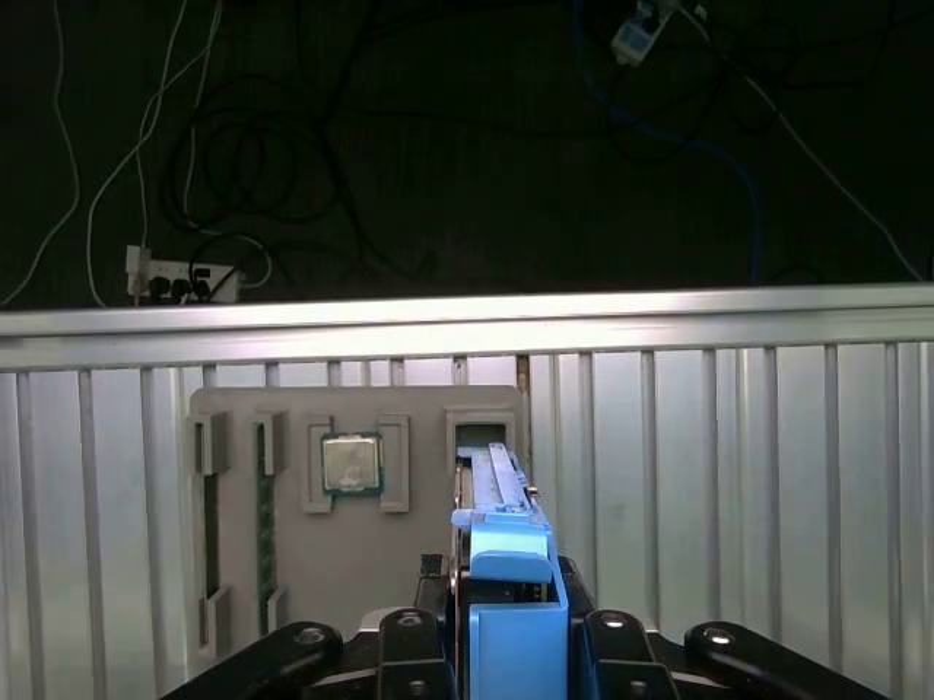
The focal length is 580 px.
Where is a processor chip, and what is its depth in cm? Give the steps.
Location: (352, 464)
Endpoints: (353, 433), (353, 495)
Size in the image = 495 - 433 = 62 px
Real size ≈ 3.7 cm
Distance = focal length × real size / size in the image = 580 × 3.7 / 62 = 34.6 cm
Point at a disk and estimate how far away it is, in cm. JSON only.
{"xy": [493, 487], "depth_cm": 18.8}
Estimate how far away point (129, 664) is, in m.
0.367
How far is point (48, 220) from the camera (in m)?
1.193
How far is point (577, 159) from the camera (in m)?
1.197
